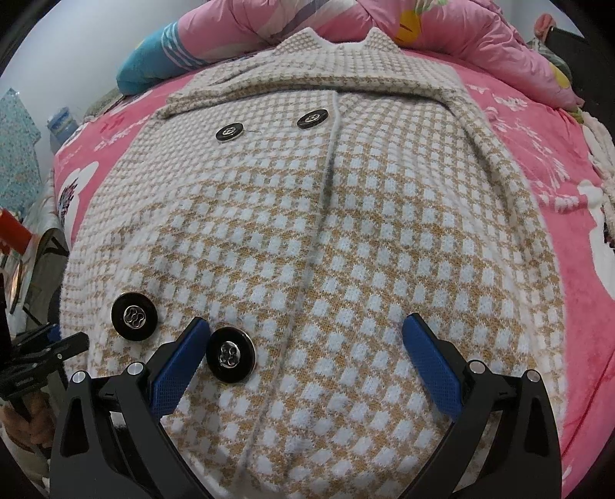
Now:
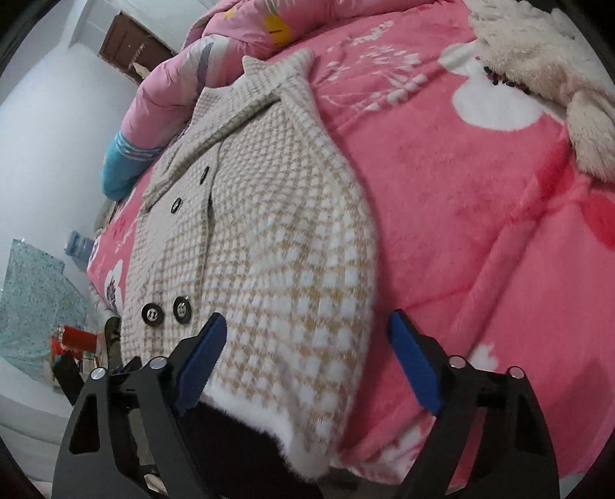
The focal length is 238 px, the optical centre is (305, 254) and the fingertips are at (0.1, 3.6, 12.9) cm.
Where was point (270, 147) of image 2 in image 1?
[433, 153]
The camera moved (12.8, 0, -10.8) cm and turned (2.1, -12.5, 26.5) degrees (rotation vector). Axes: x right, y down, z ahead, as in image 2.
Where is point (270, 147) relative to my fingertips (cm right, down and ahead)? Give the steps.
In image 1: (433, 153)
Lens distortion: too large to triangulate
Estimated depth ≈ 23.9 cm
Right of the camera ≈ -3.8 cm
Down from the camera ≈ -11.6 cm
From the fingertips = (right, down, depth) - fingertips = (-3.8, -11.6, 23.9) - (0.1, 3.6, 12.9) = (-3.9, -15.2, 11.0) cm
Is that point where the fingertips would close? no
